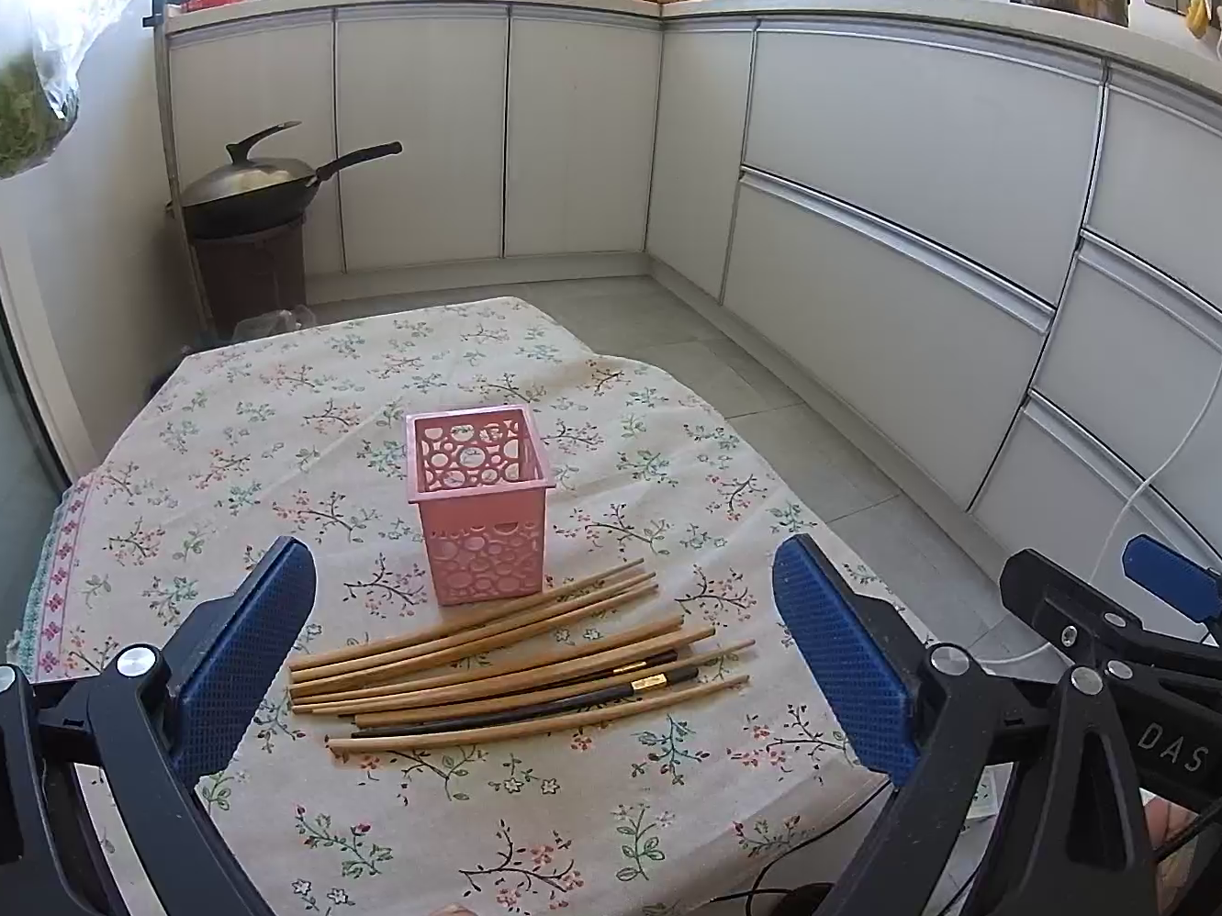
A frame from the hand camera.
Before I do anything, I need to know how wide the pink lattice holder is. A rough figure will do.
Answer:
Somewhere near 7 cm.
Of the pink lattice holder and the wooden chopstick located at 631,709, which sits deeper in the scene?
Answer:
The pink lattice holder.
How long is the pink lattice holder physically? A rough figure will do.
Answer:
Around 12 cm long.
